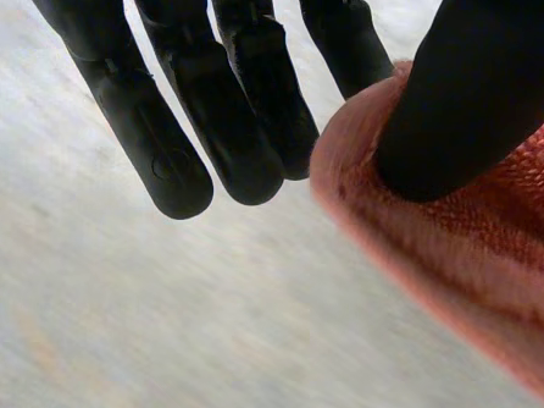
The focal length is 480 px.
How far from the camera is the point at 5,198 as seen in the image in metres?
0.616

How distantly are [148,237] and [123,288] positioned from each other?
0.221 feet

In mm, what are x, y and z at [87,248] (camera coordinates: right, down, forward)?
(-221, 54, 594)

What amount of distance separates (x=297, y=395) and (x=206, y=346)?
116 mm

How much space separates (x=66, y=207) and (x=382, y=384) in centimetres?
43.8

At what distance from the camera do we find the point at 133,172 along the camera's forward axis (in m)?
0.634

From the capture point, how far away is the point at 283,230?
61.1 centimetres

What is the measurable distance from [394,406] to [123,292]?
33.9cm

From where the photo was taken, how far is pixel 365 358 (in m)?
0.552

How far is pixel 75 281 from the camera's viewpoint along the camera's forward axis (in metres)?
0.578

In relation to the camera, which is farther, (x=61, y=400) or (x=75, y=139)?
(x=75, y=139)

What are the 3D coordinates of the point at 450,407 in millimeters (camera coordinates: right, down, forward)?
(206, 235, 533)

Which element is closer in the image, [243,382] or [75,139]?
[243,382]

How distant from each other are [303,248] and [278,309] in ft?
0.271

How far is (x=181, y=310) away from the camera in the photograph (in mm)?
568

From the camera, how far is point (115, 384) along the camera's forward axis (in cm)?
53.6

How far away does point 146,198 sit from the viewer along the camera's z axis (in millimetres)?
621

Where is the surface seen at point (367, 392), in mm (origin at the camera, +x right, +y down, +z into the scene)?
(110, 216, 538)

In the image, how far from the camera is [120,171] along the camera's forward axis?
634mm

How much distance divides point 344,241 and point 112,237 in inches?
11.27
